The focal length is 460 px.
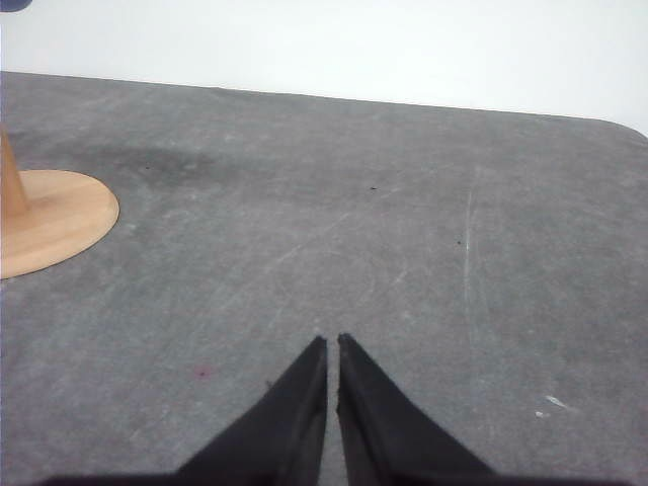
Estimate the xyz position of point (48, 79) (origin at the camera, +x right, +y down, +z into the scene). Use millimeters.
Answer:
(-422, -241, 681)

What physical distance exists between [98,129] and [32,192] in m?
0.178

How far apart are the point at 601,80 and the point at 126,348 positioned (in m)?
0.695

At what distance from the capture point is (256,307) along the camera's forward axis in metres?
0.299

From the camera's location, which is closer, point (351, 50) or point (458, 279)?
point (458, 279)

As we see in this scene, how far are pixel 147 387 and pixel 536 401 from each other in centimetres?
20.9

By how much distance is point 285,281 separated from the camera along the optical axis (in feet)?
1.058

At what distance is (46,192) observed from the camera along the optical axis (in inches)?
15.11

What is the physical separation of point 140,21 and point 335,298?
1.860 feet

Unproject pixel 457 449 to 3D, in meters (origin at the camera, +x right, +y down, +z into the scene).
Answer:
(0.020, 0.033, 0.073)

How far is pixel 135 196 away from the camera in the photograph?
16.13 inches

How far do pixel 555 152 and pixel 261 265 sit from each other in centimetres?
42.0

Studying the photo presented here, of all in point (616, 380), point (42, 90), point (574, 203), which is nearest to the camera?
point (616, 380)

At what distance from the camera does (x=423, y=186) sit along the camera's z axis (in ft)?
1.524

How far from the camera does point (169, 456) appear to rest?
212 millimetres

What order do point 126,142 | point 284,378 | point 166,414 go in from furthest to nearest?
1. point 126,142
2. point 166,414
3. point 284,378

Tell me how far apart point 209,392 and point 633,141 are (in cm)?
64.1

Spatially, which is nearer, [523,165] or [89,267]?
[89,267]

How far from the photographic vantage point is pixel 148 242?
0.353 metres

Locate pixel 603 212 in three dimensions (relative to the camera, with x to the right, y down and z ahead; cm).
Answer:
(26.0, -2.8, 44.1)

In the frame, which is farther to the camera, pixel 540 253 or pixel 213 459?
pixel 540 253

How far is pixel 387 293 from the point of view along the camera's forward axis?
1.049 ft

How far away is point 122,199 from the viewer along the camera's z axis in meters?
0.405
